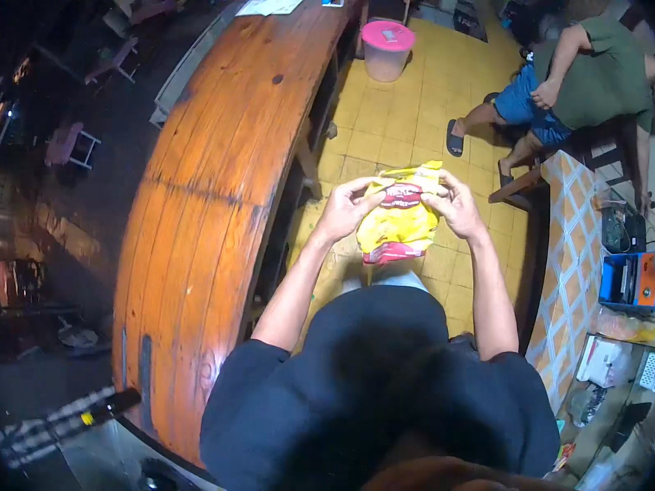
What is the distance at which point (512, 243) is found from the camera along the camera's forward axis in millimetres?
1322

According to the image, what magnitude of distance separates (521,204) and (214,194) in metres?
1.663

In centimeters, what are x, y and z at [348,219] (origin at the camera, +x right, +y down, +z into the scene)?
(3.1, -3.9, 38.6)

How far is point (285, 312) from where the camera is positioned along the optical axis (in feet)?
1.304

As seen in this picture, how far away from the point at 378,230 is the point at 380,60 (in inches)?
67.05

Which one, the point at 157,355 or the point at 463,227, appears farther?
the point at 157,355

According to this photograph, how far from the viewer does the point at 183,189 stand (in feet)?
2.291

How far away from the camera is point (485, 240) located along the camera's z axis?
1.137 ft

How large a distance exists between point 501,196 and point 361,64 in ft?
4.335

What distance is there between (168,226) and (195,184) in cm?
16.2

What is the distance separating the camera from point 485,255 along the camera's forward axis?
1.145 feet

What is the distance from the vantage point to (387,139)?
149.5cm

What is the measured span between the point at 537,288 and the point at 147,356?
5.946ft

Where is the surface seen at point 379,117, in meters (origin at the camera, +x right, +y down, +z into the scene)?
(0.343, -0.847, 1.498)

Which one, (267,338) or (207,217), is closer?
(267,338)

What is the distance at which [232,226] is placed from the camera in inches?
26.70

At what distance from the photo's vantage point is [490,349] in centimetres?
33.6

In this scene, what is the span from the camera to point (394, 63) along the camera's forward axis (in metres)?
1.447

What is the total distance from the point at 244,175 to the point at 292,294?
443mm

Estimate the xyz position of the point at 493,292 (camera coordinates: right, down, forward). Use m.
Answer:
(0.272, 0.077, 0.344)
